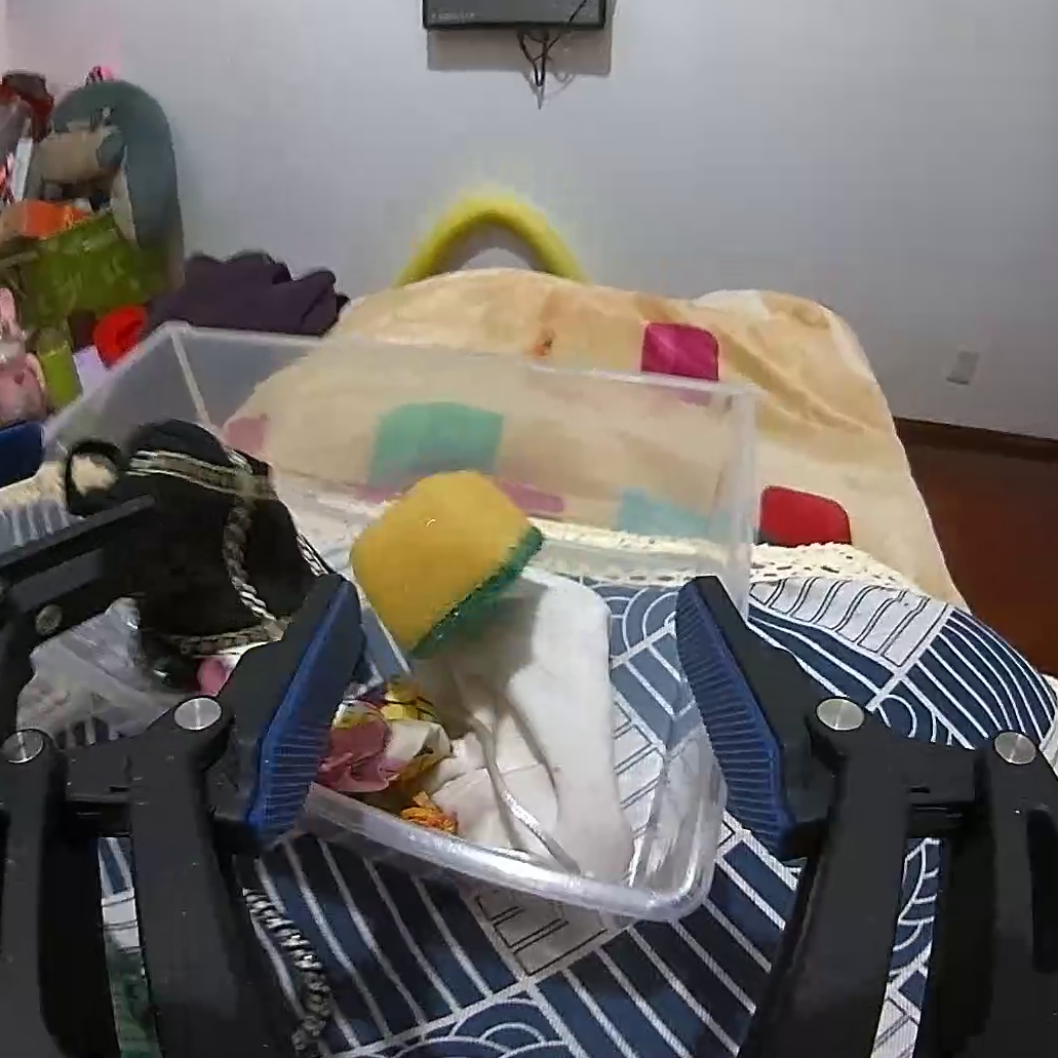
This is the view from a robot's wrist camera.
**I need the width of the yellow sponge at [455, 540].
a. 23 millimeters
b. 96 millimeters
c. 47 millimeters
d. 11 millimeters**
c.

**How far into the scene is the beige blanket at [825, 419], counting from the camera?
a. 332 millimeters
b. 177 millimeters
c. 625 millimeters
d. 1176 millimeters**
c.

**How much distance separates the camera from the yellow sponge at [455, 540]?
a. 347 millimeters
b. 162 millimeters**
b.

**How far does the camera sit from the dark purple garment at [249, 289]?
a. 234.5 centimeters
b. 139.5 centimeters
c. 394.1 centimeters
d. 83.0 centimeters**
d.

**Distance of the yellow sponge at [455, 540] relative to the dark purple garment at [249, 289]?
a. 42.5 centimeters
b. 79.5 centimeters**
b.

